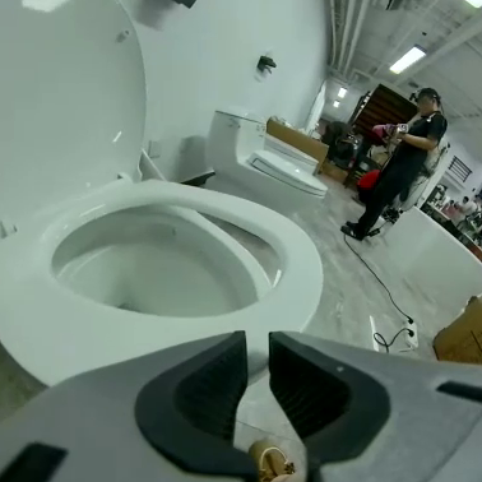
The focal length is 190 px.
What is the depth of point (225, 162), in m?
0.97
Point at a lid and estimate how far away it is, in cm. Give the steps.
Position in the image: (268, 162)
Edges: (252, 154), (325, 191)
Size in the image = √((325 - 252)² + (191 - 154)²) = 82 px
Physical size ≈ 42.4 cm
Distance = focal length × physical size / size in the image = 190 × 42.4 / 82 = 98.2 cm
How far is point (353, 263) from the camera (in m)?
1.42
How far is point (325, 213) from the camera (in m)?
2.07
